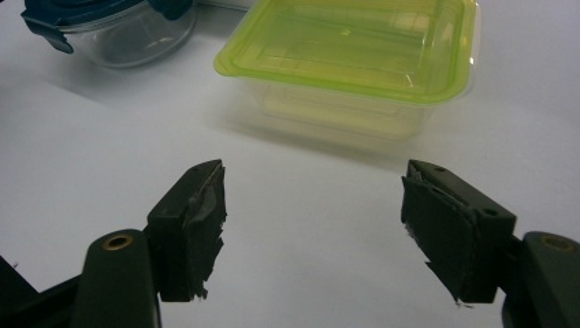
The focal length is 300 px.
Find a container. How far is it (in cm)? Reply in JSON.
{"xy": [350, 64], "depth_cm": 24.7}
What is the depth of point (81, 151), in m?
0.244
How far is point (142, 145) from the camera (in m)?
0.237
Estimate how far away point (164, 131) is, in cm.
24.1
